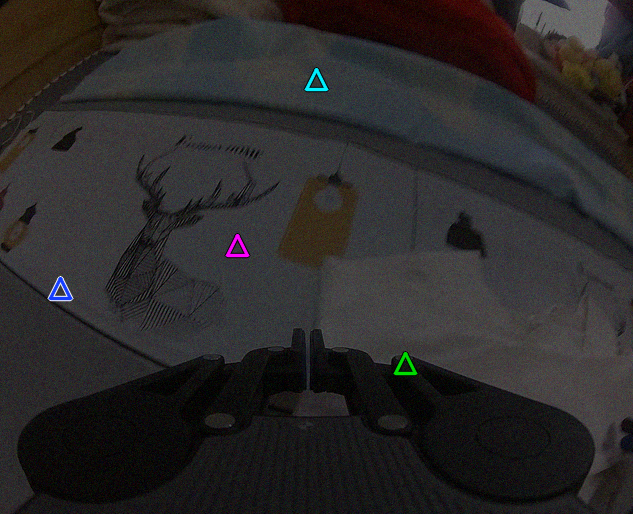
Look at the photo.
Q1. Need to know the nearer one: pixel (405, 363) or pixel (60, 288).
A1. pixel (405, 363)

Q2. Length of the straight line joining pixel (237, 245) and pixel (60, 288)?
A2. approximately 7.8in

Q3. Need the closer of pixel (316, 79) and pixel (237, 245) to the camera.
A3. pixel (237, 245)

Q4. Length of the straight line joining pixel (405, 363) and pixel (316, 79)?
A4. approximately 18.3in

